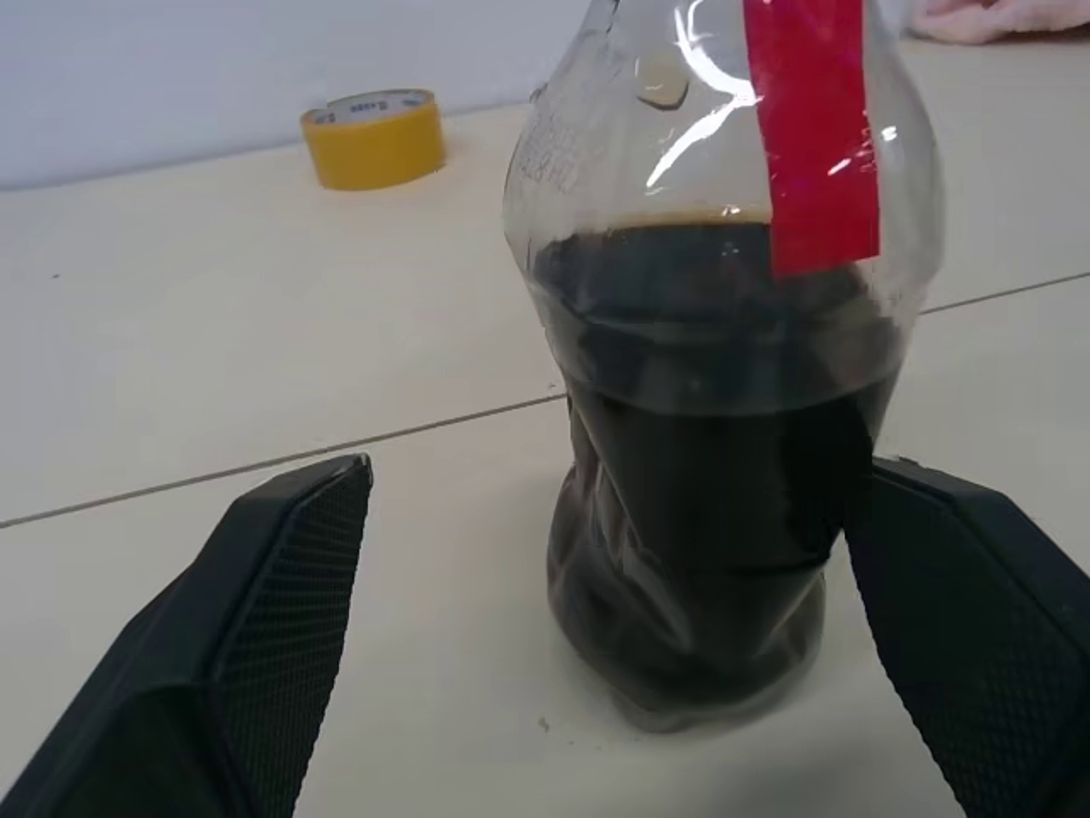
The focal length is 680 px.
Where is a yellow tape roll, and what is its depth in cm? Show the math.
Location: (372, 140)
Endpoints: (310, 153), (440, 127)
Size in the image = √((440 - 310)² + (153 - 127)²) = 133 px
True size ≈ 8.3 cm
Distance = focal length × true size / size in the image = 680 × 8.3 / 133 = 42.4 cm
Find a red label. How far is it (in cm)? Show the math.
Location: (804, 41)
Endpoints: (764, 138), (869, 130)
Size in the image = √((869 - 764)² + (138 - 130)²) = 105 px
True size ≈ 1.0 cm
Distance = focal length × true size / size in the image = 680 × 1.0 / 105 = 6.5 cm
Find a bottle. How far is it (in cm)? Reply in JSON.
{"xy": [780, 222], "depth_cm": 6.5}
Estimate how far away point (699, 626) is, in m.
0.10
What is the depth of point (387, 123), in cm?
40.2
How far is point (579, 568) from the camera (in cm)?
12.5
